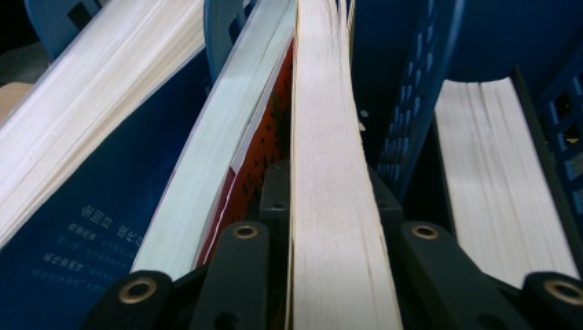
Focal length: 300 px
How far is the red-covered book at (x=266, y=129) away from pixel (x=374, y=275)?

Roughly 5.6 centimetres in a straight line.

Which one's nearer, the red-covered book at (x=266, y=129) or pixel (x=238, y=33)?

It's the red-covered book at (x=266, y=129).

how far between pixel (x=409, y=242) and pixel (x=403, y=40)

approx 15.3 centimetres

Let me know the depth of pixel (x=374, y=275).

Maybe 6.4 centimetres.

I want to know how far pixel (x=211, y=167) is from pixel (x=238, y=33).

Somewhere around 6.9 centimetres.

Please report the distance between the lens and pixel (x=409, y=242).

About 6.8 centimetres.

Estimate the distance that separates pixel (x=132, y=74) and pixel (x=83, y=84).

~2.1 centimetres

